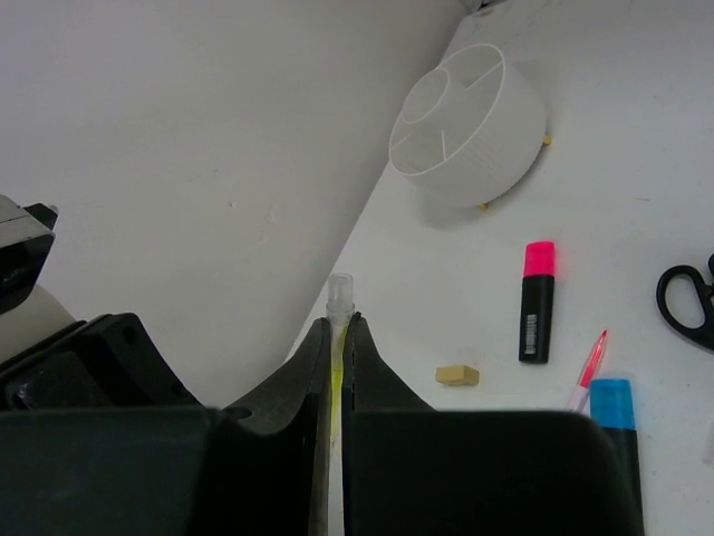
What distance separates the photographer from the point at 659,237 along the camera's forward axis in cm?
31.8

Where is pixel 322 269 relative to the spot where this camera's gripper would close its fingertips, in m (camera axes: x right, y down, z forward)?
(-0.052, -0.021, 0.554)

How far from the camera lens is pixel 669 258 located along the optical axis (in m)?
0.307

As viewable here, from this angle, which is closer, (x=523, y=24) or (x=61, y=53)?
(x=61, y=53)

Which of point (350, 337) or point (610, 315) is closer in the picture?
point (350, 337)

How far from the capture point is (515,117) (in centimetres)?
39.5

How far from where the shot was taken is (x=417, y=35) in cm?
68.2

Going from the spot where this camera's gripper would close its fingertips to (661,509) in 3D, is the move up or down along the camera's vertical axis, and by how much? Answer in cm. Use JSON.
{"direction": "down", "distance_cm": 12.1}

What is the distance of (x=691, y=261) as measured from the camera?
0.295 metres

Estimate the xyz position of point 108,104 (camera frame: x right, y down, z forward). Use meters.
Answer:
(-0.306, -0.203, 0.532)

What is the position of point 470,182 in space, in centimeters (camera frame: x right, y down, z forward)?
(10.6, -8.4, 42.1)

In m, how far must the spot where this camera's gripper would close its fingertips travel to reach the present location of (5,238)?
0.116

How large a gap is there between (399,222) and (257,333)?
282 mm

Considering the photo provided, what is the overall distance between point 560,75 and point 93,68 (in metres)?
0.534

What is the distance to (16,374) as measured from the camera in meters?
0.154

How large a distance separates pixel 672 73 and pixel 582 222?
143mm

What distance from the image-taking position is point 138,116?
549 millimetres

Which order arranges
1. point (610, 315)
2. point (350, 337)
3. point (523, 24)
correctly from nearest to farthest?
point (350, 337)
point (610, 315)
point (523, 24)

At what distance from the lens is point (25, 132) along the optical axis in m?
0.503

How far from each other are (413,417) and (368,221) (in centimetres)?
62.1

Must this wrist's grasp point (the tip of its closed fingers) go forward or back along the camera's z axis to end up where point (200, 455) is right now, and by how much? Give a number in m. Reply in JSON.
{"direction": "back", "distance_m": 0.118}

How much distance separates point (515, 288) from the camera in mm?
399

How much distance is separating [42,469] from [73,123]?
2.018ft

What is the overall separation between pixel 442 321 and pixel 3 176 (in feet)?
1.724

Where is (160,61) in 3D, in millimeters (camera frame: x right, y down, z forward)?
(-249, -261, 545)

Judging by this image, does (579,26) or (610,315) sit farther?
(579,26)

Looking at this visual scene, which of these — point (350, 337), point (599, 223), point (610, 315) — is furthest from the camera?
point (599, 223)
